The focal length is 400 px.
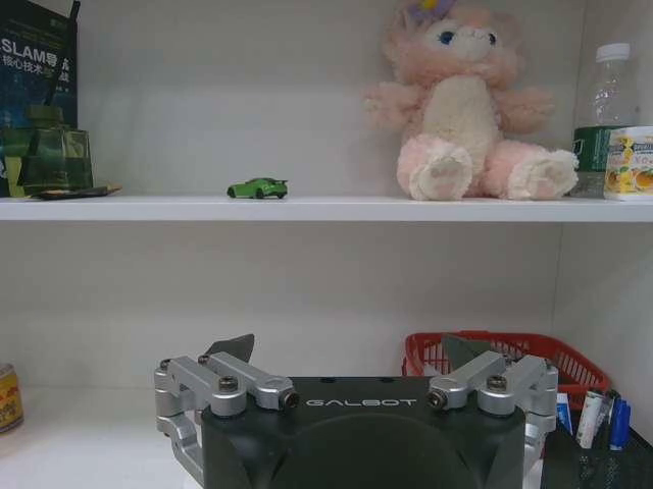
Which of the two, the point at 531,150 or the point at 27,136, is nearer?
the point at 531,150

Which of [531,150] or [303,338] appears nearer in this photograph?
[531,150]

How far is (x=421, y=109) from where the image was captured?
1.695 feet

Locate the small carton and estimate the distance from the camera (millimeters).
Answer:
[630, 162], 434 millimeters

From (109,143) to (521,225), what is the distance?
2.209 feet

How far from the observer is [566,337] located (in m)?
0.627

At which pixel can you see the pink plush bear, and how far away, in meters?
(468, 102), 0.497 meters

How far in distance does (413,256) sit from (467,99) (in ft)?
0.839

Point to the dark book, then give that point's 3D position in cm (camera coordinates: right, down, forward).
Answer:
(36,83), at (-40.9, -23.4, 55.4)

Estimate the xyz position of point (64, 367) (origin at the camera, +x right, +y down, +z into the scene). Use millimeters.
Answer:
(-471, 209, 707)

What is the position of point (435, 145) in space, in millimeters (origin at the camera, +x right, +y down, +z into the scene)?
(115, -114, 435)

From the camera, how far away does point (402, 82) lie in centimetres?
54.6

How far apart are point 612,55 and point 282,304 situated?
561mm

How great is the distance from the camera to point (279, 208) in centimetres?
40.3

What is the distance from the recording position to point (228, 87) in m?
0.614

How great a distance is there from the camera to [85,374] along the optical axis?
0.709 meters

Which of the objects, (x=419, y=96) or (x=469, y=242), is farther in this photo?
(x=469, y=242)

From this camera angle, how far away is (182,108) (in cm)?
62.2

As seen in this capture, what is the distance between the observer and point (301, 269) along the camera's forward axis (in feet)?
2.176

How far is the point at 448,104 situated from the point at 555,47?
0.238 m
